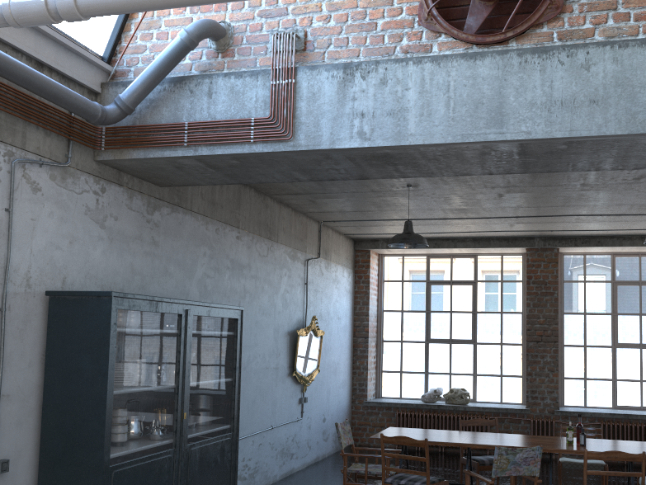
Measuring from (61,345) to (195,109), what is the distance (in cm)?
211

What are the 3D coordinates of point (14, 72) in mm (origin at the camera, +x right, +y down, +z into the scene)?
(-2037, -1123, 4954)

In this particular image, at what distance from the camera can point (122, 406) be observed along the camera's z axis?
18.1 ft

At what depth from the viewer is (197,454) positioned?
21.7ft

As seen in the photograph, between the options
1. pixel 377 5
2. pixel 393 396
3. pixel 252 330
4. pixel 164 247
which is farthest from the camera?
pixel 393 396

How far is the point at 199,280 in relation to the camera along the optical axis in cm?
796

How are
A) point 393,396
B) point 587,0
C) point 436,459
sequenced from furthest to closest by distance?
1. point 393,396
2. point 436,459
3. point 587,0

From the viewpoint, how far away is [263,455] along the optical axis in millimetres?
9595

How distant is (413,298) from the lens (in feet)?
47.4

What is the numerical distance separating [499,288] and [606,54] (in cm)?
929

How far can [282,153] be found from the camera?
5.76 m

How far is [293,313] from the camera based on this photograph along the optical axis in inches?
424

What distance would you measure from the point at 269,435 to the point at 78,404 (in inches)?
189

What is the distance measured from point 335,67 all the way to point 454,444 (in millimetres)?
4357

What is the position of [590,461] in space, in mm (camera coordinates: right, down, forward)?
(3333, 2730, 8920)

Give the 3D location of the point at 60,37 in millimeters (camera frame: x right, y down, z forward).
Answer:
(-1996, -1558, 5710)

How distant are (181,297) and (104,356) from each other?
2284 millimetres

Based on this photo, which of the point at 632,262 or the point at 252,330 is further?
the point at 632,262

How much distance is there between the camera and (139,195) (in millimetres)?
6874

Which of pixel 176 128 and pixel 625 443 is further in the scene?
pixel 625 443

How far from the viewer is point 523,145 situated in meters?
5.31

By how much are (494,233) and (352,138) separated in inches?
304

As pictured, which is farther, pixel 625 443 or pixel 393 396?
pixel 393 396
